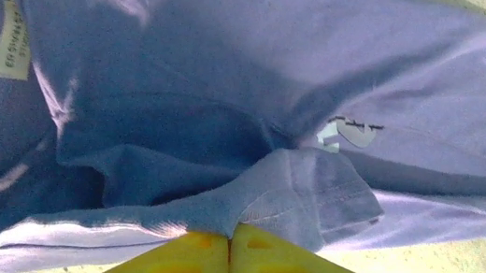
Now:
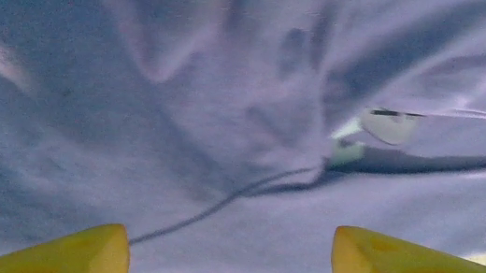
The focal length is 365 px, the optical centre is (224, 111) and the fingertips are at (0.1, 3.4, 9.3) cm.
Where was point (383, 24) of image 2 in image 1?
[353, 64]
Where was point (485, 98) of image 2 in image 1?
[422, 119]
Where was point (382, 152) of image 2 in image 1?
[353, 153]
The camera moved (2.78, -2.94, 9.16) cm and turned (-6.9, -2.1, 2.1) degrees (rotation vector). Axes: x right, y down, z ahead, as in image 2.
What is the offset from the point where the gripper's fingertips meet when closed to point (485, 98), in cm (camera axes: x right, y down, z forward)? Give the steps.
Match in image 1: (422, 119)
Lens distortion: small
Without the rotation = (422, 119) rotated by (6.9, 2.1, -2.1) degrees = (440, 67)
Disparity in x = 440 - 485 = -45 px
Pixels from centre = 440 - 224 = 216 px
Depth = (focal length × move right - pixels from centre × move ahead) / disparity = (365 × 2.78 - 216 × 9.16) / (-45) = (1014.7 - 1978.56) / (-45) = -963.86 / (-45) = 21.4 cm
Right of the camera ≈ 15.6 cm
Down from the camera ≈ -0.8 cm
Offset = (right, down, depth) - fingertips = (15.6, -0.8, 21.4) - (0.1, 3.4, 9.3) = (15.5, -4.2, 12.1) cm
Would closing now pinch that exact spot? no
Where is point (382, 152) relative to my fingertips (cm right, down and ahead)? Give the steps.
Match in image 1: (353, 153)
Lens distortion: small
Without the rotation = (353, 153) rotated by (6.9, 2.1, -2.1) degrees = (368, 104)
Disparity in y = 104 - 152 = -48 px
Pixels from centre = 104 - 111 = -7 px
Depth = (focal length × move down - pixels from centre × move ahead) / disparity = (365 × (-2.94) - (-7) × 9.16) / (-48) = (-1073.1 - (-64.12)) / (-48) = -1008.98 / (-48) = 21.0 cm
Right of the camera = (x - centre x) × depth / focal length = (382 - 224) × 21.0 / 365 = 9.1 cm
Down from the camera = (y - centre y) × depth / focal length = (152 - 111) × 21.0 / 365 = 2.4 cm
Offset = (right, down, depth) - fingertips = (9.1, 2.4, 21.0) - (0.1, 3.4, 9.3) = (9.0, -1.0, 11.7) cm
Would closing now pinch that exact spot? no
